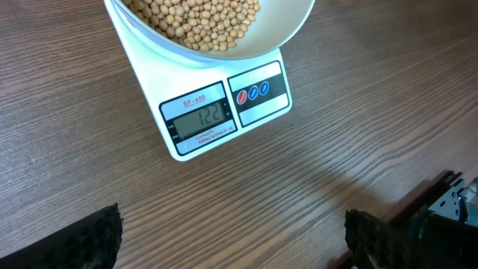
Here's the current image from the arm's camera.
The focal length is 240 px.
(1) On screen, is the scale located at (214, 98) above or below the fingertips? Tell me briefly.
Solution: The scale located at (214, 98) appears above the fingertips in the frame.
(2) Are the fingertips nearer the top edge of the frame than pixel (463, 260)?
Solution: Yes.
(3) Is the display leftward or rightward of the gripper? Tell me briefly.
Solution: That's left.
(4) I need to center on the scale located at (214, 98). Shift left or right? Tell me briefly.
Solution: Left, that's it.
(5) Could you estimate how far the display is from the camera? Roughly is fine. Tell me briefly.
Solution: 24 cm from the camera.
